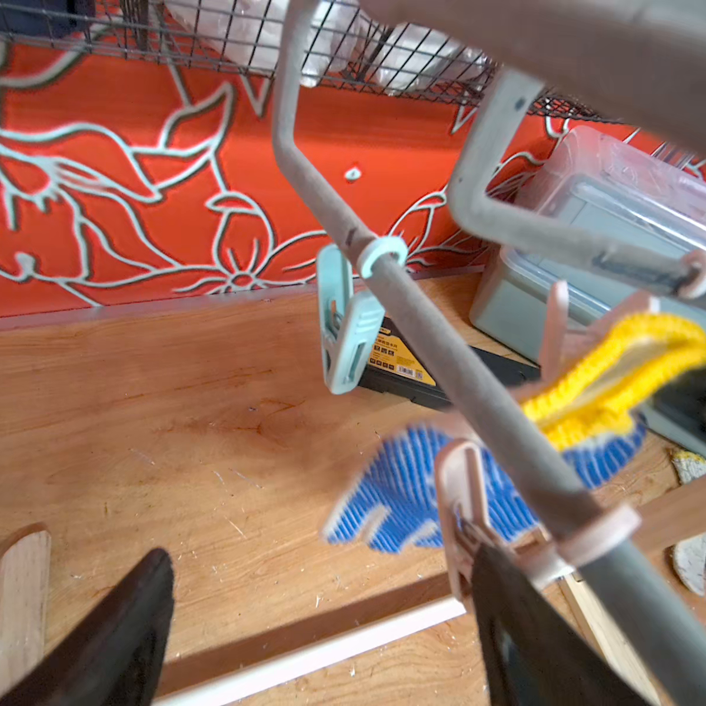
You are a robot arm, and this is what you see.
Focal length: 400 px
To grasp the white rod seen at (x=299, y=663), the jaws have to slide left.
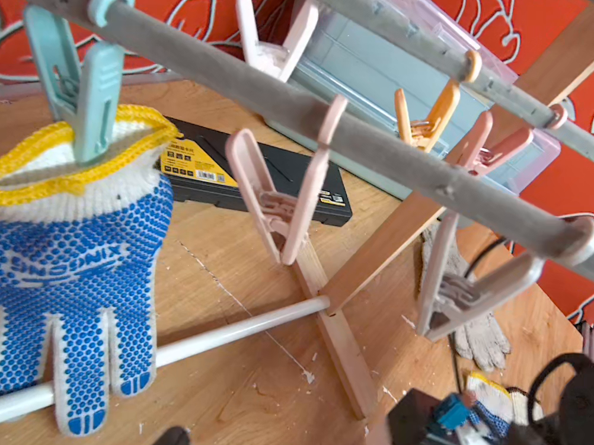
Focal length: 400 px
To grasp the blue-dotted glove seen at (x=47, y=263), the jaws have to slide left.
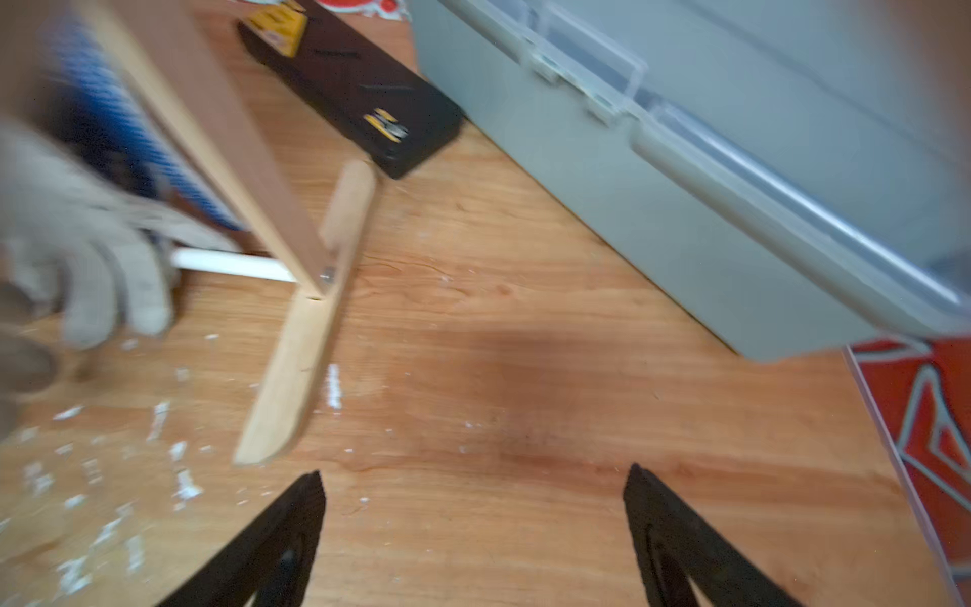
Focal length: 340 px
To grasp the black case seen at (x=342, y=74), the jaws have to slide left.
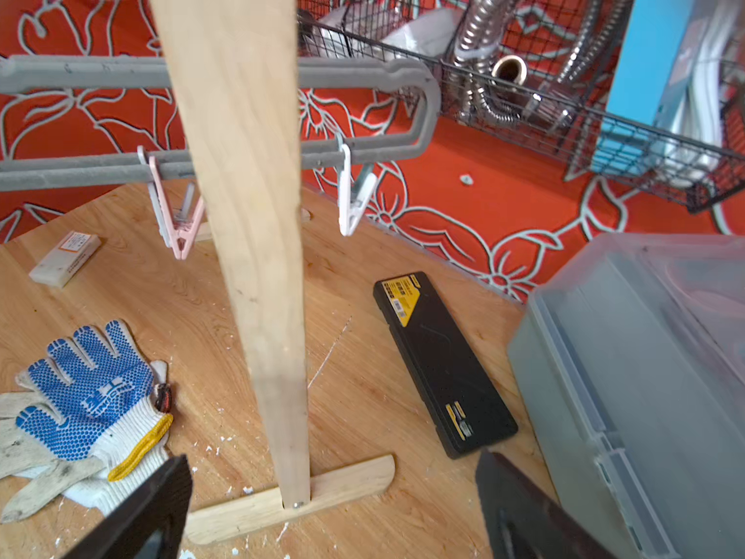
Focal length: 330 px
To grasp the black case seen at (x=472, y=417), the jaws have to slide right.
